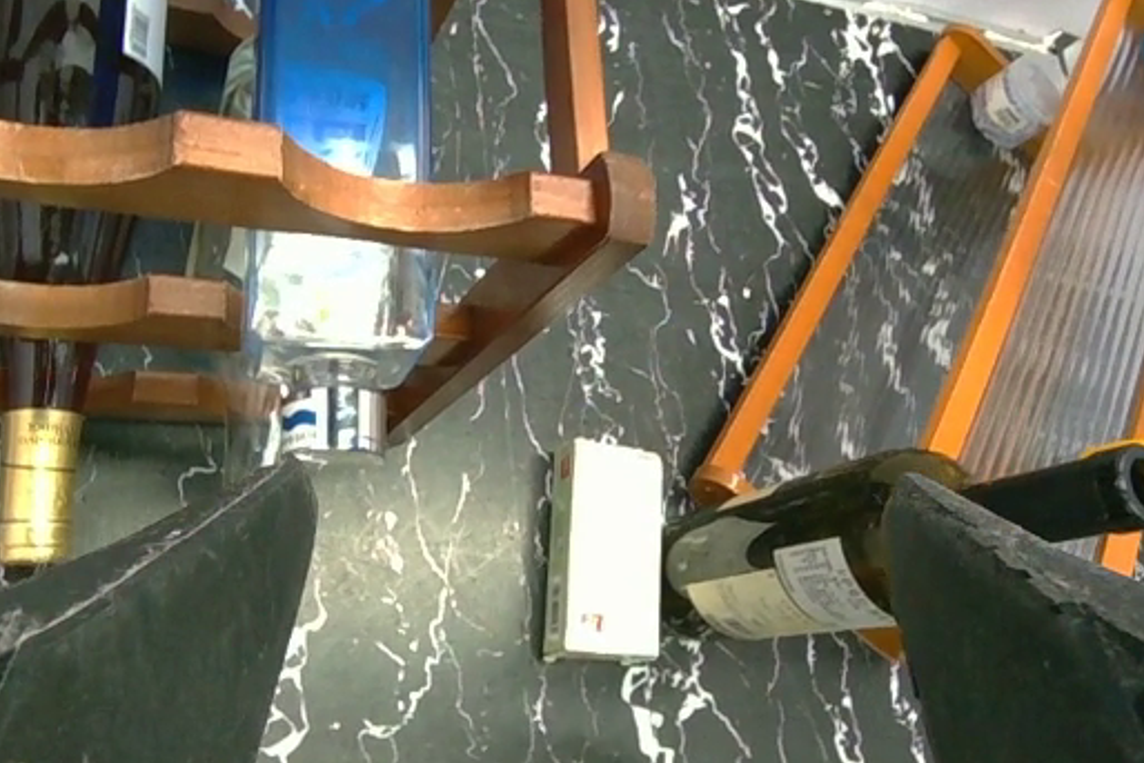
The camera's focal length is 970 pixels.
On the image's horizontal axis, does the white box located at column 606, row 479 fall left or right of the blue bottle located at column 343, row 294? Right.
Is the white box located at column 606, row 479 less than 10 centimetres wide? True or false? True.
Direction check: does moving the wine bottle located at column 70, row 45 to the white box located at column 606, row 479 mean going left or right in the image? Right.
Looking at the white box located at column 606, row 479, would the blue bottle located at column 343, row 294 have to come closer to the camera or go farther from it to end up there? Farther.
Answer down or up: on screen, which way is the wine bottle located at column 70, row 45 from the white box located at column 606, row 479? Up.
